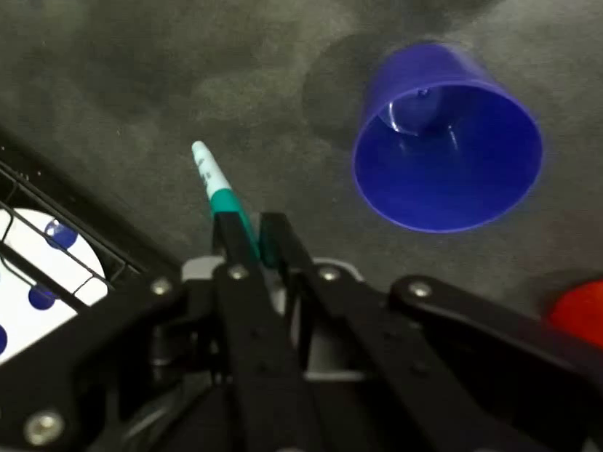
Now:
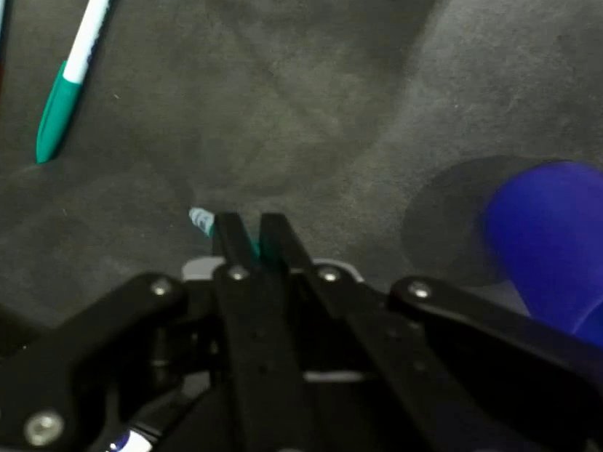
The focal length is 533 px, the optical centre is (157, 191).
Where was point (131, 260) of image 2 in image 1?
[92, 93]
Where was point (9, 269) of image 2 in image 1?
[3, 90]
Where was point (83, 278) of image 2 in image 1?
[56, 104]
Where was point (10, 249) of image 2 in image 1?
[4, 72]
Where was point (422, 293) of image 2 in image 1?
on the gripper
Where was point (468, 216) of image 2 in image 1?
[356, 85]
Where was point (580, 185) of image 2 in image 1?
[427, 54]
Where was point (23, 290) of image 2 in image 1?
[12, 109]
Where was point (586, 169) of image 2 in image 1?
[450, 49]
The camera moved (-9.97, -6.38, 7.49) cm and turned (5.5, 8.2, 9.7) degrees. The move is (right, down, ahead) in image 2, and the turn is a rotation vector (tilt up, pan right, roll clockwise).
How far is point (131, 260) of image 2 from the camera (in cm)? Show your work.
Same point in image 1: (92, 93)
Lens distortion: small
Without the rotation = (92, 93) rotated by (-5.5, -8.2, -9.7) degrees = (3, 162)
Shift in x = 3 - 131 = -128 px
Pixels from centre = 3 - 157 = -154 px
Depth = (focal length * move right - pixels from centre * move ahead) / shift = (533 * (-9.97) - (-154) * 7.49) / (-128) = (-5314.01 - (-1153.46)) / (-128) = -4160.55 / (-128) = 32.5 cm
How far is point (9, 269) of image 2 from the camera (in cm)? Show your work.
Same point in image 1: (3, 90)
Lens distortion: small
Without the rotation = (3, 90) rotated by (-5.5, -8.2, -9.7) degrees = (-93, 173)
Shift in x = -93 - 9 = -102 px
Pixels from centre = -93 - 157 = -250 px
Depth = (focal length * move right - pixels from centre * move ahead) / shift = (533 * (-9.97) - (-250) * 7.49) / (-102) = (-5314.01 - (-1872.5)) / (-102) = -3441.51 / (-102) = 33.7 cm
